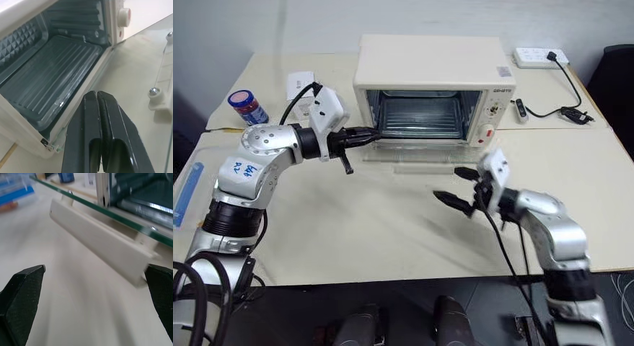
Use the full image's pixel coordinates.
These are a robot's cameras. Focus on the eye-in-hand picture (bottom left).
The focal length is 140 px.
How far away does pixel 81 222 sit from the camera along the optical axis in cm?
12.7

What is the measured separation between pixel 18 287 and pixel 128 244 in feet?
0.233

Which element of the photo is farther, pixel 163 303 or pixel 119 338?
pixel 119 338

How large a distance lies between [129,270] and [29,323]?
0.219 feet

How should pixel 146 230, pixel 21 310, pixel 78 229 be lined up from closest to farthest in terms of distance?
pixel 21 310 → pixel 146 230 → pixel 78 229

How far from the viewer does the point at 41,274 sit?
3.77 inches

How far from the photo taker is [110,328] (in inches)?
5.74

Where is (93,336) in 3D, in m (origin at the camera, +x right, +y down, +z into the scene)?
(0.007, 0.077, 0.144)

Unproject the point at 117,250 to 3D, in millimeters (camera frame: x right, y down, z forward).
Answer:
(22, -7, 102)

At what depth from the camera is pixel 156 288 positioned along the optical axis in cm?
8.3

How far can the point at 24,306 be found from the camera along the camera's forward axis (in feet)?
0.228

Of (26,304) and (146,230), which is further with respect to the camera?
(146,230)

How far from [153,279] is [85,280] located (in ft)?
0.375

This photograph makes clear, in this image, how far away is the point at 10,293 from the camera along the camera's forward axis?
0.209 ft

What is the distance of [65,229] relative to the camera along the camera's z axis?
143 mm

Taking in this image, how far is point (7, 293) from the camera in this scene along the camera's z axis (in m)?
0.063

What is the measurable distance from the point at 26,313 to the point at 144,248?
0.078 m
